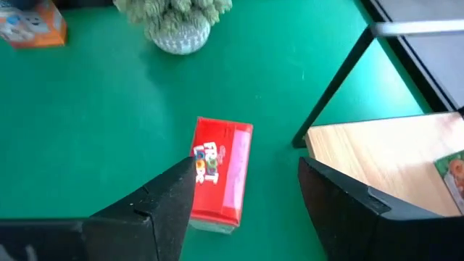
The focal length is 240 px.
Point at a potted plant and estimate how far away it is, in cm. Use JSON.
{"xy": [177, 21], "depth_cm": 27.9}
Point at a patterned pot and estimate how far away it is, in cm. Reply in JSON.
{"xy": [183, 43], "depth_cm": 32.3}
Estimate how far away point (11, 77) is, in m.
0.322
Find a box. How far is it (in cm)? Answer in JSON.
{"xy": [212, 200], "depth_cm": 13.7}
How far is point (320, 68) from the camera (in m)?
0.359
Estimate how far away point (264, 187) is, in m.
0.275
